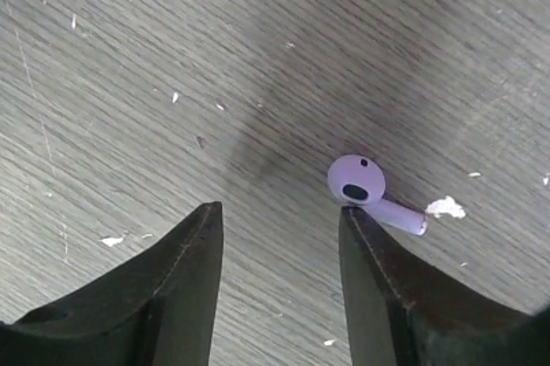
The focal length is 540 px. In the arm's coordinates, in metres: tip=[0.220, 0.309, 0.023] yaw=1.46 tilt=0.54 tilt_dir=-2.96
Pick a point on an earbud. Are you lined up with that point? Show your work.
Earbud: pixel (357, 183)
Where the gripper would land: (286, 198)
Gap right in the image ≈ 0.021 m
Gap up in the image ≈ 0.008 m
Image right, in the arm's axes = (cos(yaw), sin(yaw)) = (cos(1.46), sin(1.46)) = (0.111, 0.994)
Image up, in the arm's axes = (-sin(yaw), cos(yaw)) = (-0.994, 0.111)
Move = gap right × image right + gap up × image up = 0.021 × (0.111, 0.994) + 0.008 × (-0.994, 0.111) = (-0.006, 0.022) m
Goal = tip + move = (0.220, 0.309) + (-0.006, 0.022) = (0.214, 0.331) m
Length of the move = √((-0.006)² + 0.022²) = 0.023 m
Lined up (within 0.02 m)? 0.023 ≥ 0.02, so no
